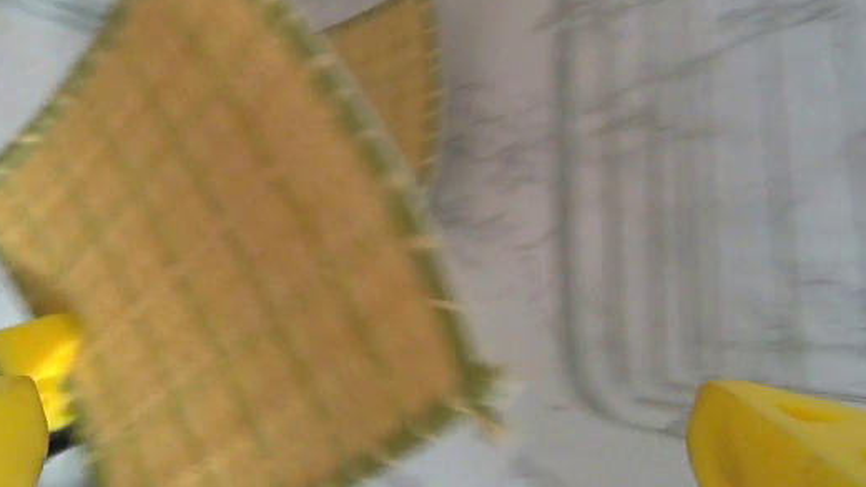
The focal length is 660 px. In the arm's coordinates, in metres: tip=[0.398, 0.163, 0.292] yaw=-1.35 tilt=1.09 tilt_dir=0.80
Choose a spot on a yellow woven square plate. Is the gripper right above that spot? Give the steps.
Yellow woven square plate: pixel (205, 196)
Where the gripper would land: (856, 431)
Gap right in the image: about -0.136 m
Gap up in the image: about 0.081 m
Image right, in the arm's axes = (cos(yaw), sin(yaw)) = (cos(-1.35), sin(-1.35)) = (0.219, -0.976)
Image up, in the arm's axes = (-sin(yaw), cos(yaw)) = (0.976, 0.219)
Move = gap right * image right + gap up * image up = -0.136 * (0.219, -0.976) + 0.081 * (0.976, 0.219) = (0.049, 0.150) m
New position = tip + move = (0.398, 0.163) + (0.049, 0.150) = (0.447, 0.313) m
Length of the move = sqrt(0.049^2 + 0.150^2) = 0.158 m
Lined up (within 0.02 m)? 0.158 >= 0.02, so no
